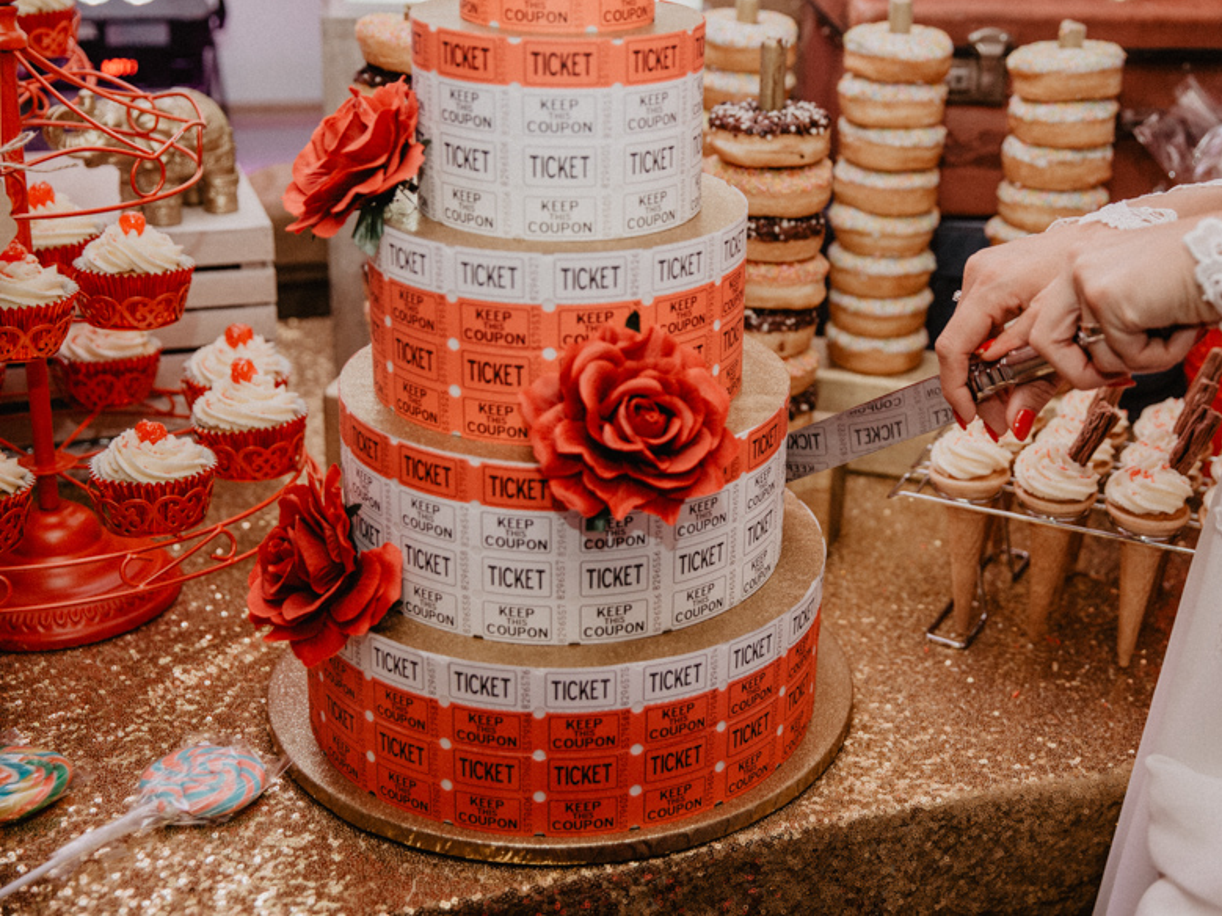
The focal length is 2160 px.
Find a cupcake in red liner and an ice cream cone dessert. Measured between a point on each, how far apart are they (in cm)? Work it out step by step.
Cupcake in red liner: pixel (152, 482), depth ≈ 128.0 cm
Ice cream cone dessert: pixel (965, 526), depth ≈ 136.2 cm
Offset in the image plane ≈ 49.0 cm
Depth offset = 136.2 - 128.0 = 8.2 cm
Distance = √(offset in the image plane² + depth offset²) = √(49.0² + 8.2²) = 49.7 cm
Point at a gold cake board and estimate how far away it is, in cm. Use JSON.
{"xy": [563, 847], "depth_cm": 113.6}
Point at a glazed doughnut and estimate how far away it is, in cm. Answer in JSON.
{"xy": [778, 187], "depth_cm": 144.7}
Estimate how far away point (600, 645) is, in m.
1.13
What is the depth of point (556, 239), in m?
1.09
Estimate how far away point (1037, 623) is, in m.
1.39
